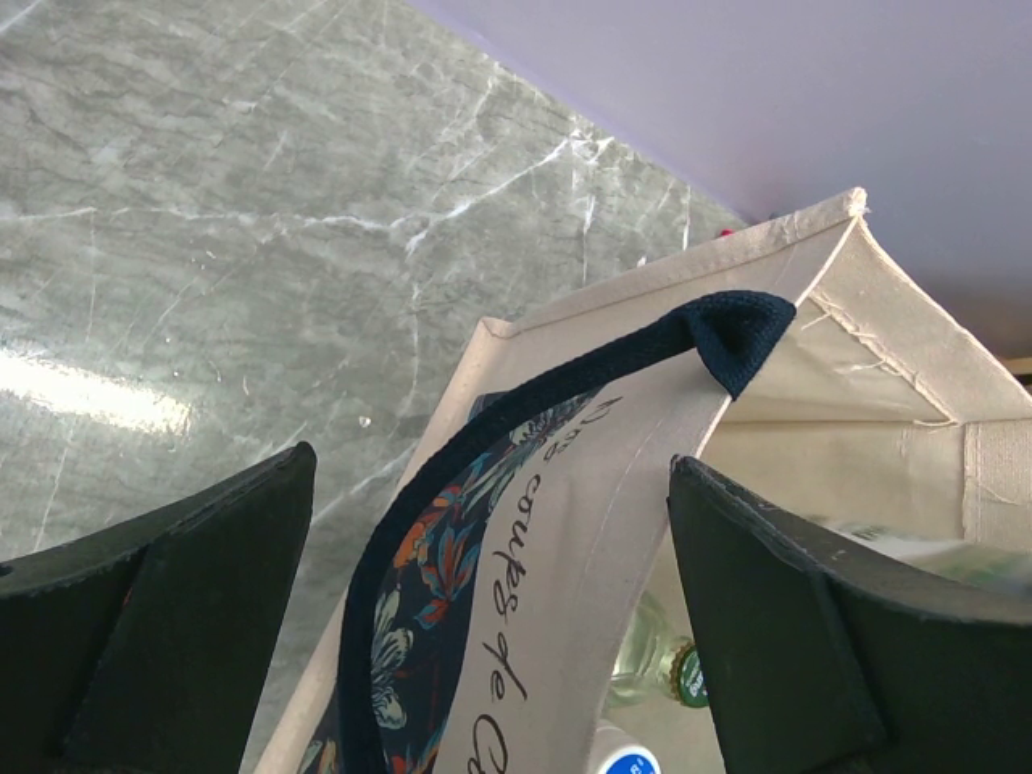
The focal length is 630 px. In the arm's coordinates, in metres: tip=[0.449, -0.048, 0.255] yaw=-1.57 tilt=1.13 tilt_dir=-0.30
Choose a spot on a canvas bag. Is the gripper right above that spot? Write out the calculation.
Canvas bag: at (879, 418)
Going straight down, the gripper lands at: (280, 478)
Offset right in the picture ~ 0.215 m
Offset up in the picture ~ 0.028 m
Picture right, in the arm's axes = (cos(yaw), sin(yaw)) = (cos(-1.57), sin(-1.57)) = (0.001, -1.000)
Picture up, in the arm's axes = (-sin(yaw), cos(yaw)) = (1.000, 0.001)
Move = offset right * picture right + offset up * picture up = 0.215 * (0.001, -1.000) + 0.028 * (1.000, 0.001) = (0.028, -0.215) m
Goal = tip + move = (0.449, -0.048) + (0.028, -0.215) = (0.477, -0.263) m
Distance to move = sqrt(0.028**2 + (-0.215)**2) = 0.217 m
Lined up (within 0.02 m)? 0.217 >= 0.02, so no
